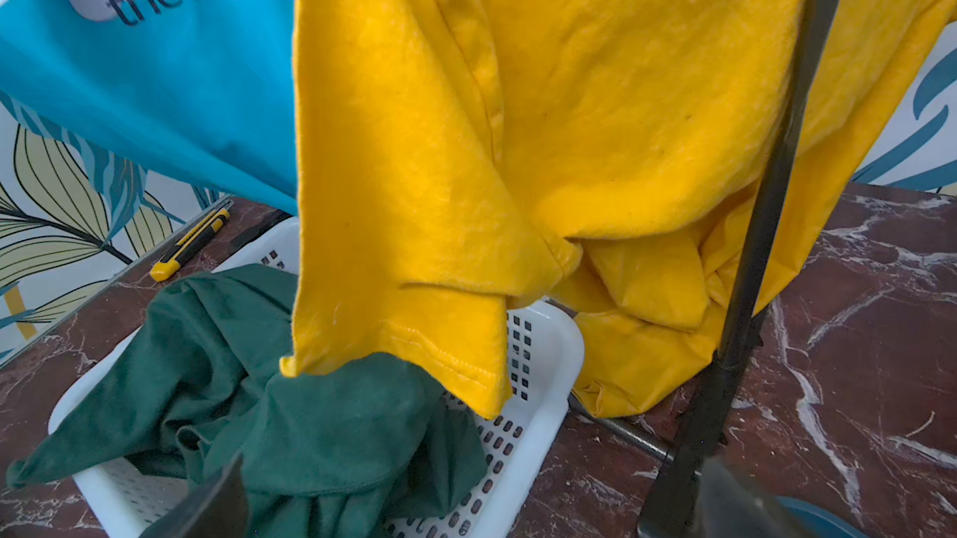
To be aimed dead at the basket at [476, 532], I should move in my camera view down.
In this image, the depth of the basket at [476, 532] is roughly 10in.
